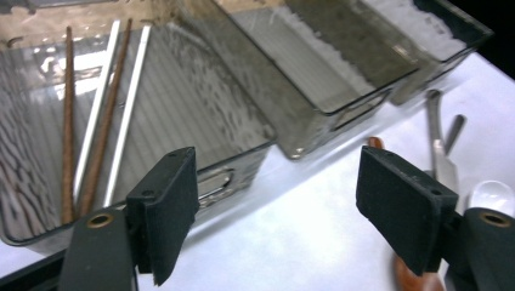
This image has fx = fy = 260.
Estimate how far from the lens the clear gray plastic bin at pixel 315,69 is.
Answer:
13.8 inches.
